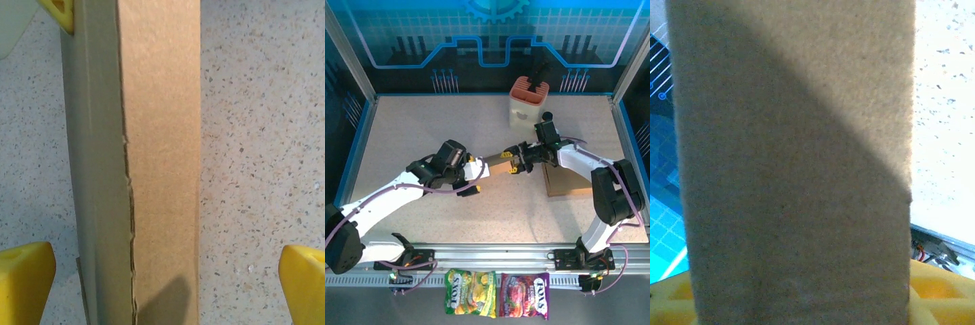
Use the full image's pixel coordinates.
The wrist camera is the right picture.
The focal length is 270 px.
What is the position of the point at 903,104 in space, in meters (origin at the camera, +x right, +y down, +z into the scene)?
(0.018, -0.012, 0.053)

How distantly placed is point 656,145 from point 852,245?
71.5 cm

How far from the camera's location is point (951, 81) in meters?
0.147

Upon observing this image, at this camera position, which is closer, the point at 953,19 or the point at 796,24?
the point at 796,24

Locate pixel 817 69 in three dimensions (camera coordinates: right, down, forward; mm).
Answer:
(1, -18, 50)

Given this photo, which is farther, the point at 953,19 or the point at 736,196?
the point at 953,19

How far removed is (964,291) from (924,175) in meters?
0.216

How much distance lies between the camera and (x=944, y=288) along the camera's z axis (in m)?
0.067

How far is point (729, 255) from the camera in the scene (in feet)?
0.169

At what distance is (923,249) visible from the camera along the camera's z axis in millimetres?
479

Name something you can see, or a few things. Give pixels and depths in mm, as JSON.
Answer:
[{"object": "brown cardboard", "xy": [795, 169], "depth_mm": 52}]

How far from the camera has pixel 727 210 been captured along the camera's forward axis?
51mm

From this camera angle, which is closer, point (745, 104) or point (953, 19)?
point (745, 104)

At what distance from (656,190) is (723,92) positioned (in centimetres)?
71.2

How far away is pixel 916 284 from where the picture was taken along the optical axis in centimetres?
7.0

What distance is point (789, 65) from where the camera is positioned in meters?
0.050

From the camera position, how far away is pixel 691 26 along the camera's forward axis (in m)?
0.046
